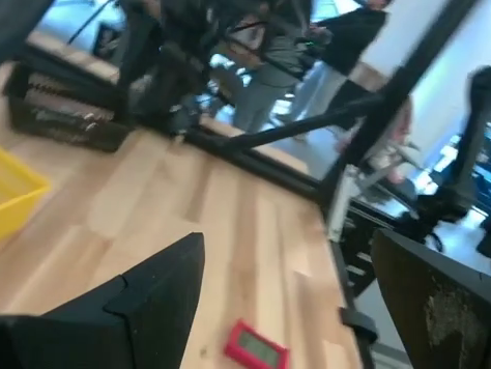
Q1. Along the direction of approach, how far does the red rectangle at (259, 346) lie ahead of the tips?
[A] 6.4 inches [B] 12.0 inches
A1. A

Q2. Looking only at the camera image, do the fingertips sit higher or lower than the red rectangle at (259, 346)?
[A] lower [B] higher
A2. B

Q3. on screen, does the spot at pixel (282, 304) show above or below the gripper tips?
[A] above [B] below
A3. B

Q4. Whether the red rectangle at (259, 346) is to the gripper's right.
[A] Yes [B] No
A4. B

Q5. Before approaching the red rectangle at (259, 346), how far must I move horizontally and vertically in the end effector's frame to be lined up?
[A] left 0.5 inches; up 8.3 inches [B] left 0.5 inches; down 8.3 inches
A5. B

